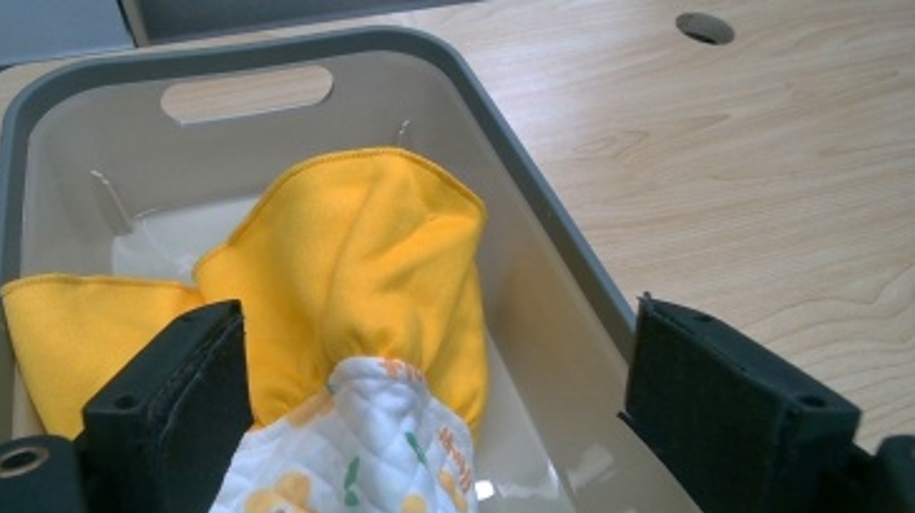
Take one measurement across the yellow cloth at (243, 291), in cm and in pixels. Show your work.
Real size: about 16.2 cm
Edges: (3, 295), (478, 289)
Size in pixels = sqrt((478 - 3)^2 + (295 - 289)^2) = 475 px
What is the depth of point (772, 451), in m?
0.068
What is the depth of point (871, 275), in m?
0.311
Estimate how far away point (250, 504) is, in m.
0.177
